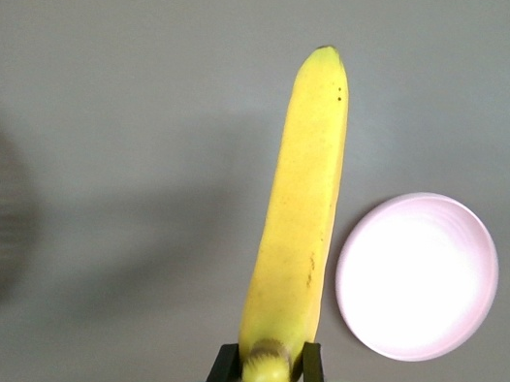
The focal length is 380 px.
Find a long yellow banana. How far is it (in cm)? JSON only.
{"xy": [283, 302], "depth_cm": 14.9}
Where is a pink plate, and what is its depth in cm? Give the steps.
Location: (416, 274)
Opposite edges: (357, 337), (477, 217)
Apparent size = sqrt((477 - 357)^2 + (337 - 217)^2) = 170 px
True size ≈ 19.8 cm
Depth = focal length * true size / apparent size = 380 * 19.8 / 170 = 44.3 cm
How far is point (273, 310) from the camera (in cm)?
14.8
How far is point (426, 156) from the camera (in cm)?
43.6
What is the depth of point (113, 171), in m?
0.38
